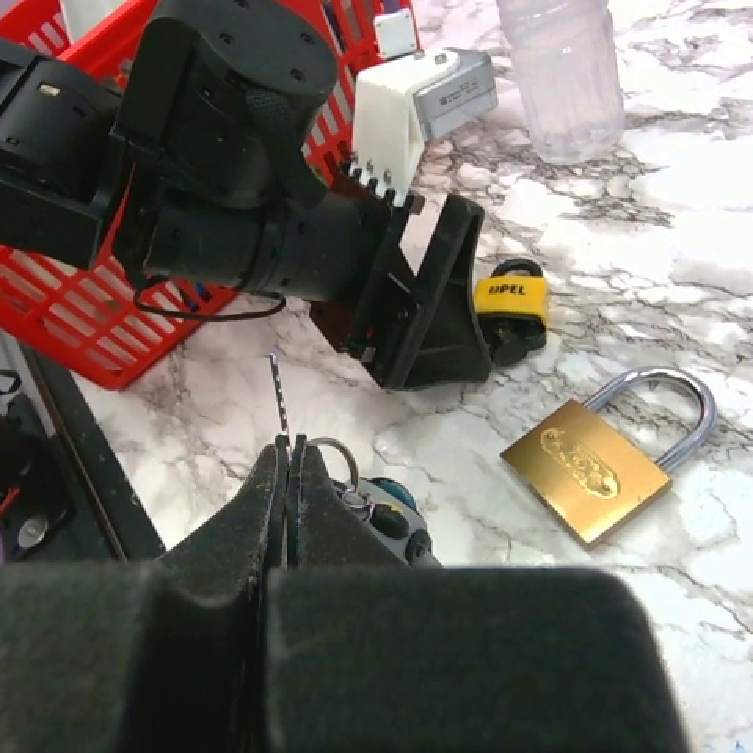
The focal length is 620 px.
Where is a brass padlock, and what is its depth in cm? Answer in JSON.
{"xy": [589, 474], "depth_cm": 30.0}
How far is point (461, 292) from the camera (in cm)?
30.8
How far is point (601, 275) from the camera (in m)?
0.384
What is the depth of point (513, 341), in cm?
36.9
